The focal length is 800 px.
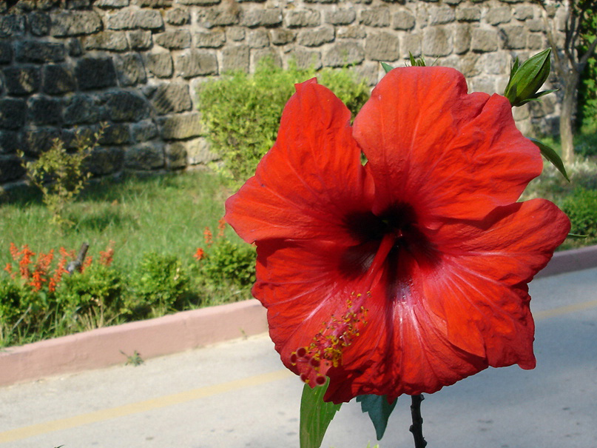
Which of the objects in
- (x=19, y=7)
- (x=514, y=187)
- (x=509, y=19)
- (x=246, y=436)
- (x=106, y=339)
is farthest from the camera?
(x=509, y=19)

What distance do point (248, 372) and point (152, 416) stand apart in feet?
2.51

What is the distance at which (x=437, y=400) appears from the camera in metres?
4.32

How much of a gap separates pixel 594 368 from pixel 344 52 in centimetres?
647

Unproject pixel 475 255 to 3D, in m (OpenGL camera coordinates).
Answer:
(0.18, -0.03, -0.79)

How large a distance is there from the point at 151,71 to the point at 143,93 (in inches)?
10.5

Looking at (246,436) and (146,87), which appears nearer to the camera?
(246,436)

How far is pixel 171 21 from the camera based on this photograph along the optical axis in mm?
9322

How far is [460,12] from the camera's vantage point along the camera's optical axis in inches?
433

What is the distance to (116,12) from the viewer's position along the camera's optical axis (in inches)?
357

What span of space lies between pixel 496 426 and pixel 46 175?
6308mm

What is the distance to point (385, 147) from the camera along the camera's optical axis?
788 mm

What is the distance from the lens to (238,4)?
961cm

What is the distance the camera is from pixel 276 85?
8403 mm

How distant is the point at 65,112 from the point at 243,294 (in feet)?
13.4

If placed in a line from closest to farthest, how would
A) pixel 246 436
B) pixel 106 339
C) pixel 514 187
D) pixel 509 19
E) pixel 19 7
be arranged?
pixel 514 187 < pixel 246 436 < pixel 106 339 < pixel 19 7 < pixel 509 19

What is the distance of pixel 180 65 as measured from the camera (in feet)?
30.9

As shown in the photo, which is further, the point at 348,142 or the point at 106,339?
the point at 106,339

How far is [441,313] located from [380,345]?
0.07 m

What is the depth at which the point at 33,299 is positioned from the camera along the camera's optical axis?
5212mm

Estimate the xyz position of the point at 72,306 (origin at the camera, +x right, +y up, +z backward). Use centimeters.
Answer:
(-147, -54, -528)

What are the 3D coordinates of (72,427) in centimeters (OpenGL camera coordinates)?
(-118, -106, -420)
